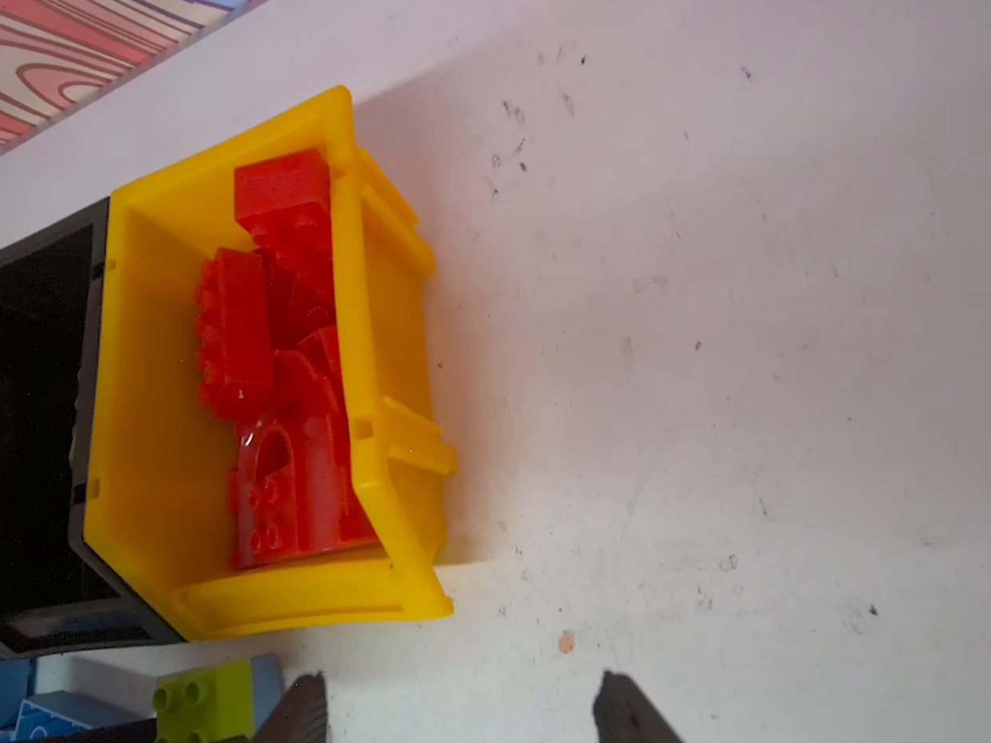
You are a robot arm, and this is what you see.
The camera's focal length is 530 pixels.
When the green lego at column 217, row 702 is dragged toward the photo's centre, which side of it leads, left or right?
right
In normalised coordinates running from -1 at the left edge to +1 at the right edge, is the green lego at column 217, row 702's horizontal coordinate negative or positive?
negative
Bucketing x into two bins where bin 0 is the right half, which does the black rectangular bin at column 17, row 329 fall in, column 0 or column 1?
column 1
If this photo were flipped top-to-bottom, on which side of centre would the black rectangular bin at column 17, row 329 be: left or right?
left
